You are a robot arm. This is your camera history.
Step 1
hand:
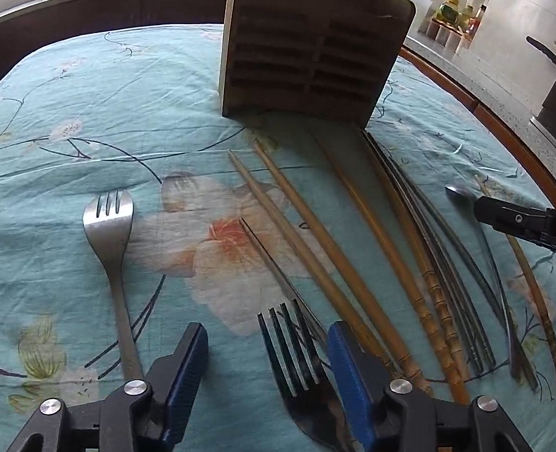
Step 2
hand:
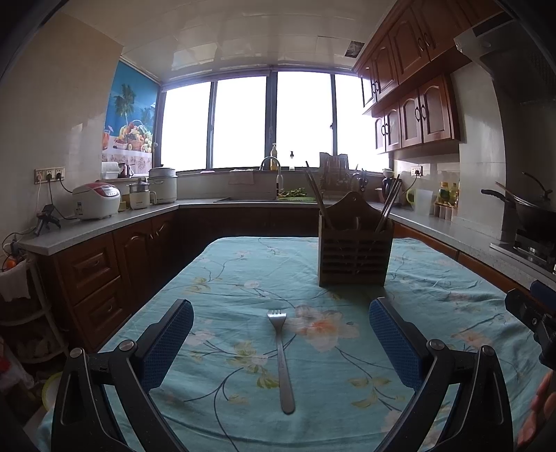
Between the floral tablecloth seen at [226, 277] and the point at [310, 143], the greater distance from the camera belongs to the point at [310, 143].
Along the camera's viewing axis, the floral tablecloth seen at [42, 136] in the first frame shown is 19 cm out.
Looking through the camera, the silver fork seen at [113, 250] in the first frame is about 13 cm away.
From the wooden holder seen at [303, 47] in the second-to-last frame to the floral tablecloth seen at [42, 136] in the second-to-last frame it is 23 cm.
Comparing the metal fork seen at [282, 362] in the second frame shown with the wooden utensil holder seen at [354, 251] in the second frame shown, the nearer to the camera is the metal fork.
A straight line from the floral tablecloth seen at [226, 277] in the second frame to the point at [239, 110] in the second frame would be 215 cm long.
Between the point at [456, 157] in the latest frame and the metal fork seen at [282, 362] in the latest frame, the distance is 159 cm.
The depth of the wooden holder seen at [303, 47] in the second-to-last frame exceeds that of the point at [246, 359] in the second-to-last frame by 9 cm.
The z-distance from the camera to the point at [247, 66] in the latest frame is 179 cm.
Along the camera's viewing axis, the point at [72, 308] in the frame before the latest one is 11 cm out.
